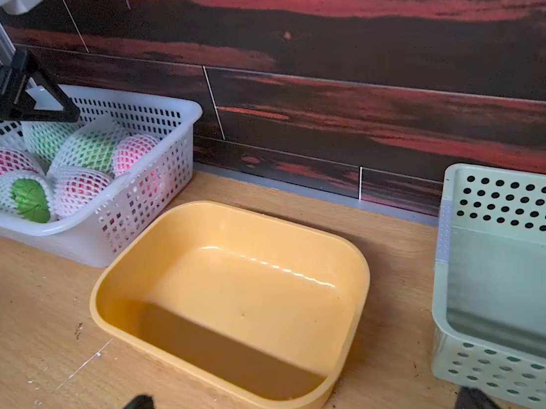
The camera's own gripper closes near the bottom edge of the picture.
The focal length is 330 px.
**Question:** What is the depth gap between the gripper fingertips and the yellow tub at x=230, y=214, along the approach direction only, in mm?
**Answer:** For the fingertips to be even with the yellow tub at x=230, y=214, the arm must advance 278 millimeters.

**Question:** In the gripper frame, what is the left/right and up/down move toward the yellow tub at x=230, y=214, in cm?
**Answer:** The alignment correction needed for the yellow tub at x=230, y=214 in the gripper's frame is 8.3 centimeters left and 7.5 centimeters down.

